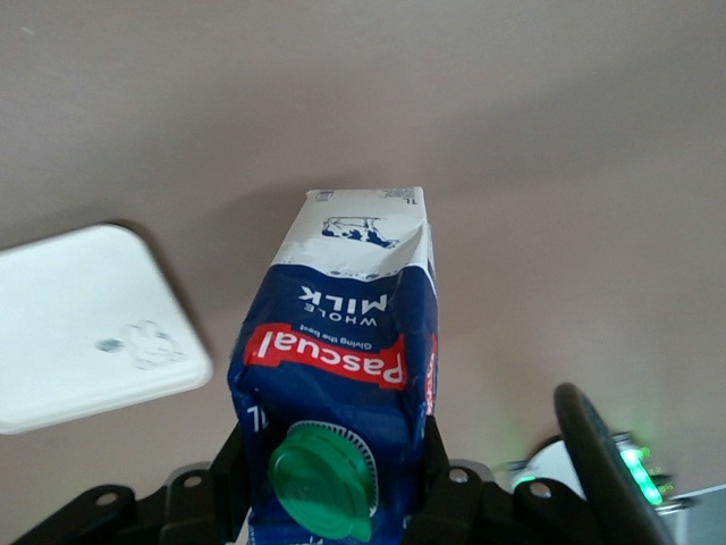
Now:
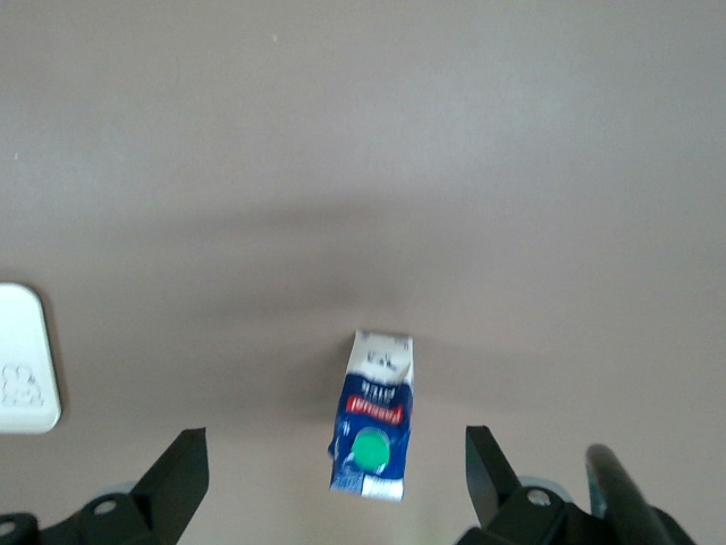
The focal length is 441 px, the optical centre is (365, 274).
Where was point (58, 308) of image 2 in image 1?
[163, 239]
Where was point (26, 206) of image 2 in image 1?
[71, 106]
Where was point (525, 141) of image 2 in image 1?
out of view
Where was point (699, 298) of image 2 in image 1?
out of view
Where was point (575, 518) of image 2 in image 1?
on the gripper
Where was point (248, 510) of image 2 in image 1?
[442, 401]
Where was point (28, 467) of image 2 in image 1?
[189, 424]
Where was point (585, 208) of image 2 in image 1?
out of view
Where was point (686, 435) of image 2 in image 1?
out of view
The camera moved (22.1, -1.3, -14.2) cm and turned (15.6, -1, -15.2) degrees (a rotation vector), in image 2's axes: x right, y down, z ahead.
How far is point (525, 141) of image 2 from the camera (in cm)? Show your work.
Match in image 1: out of view, so can't triangulate
Depth by eye ~ 51.5 cm
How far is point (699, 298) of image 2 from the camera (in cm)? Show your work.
Match in image 1: out of view, so can't triangulate
Depth by eye ~ 55.0 cm
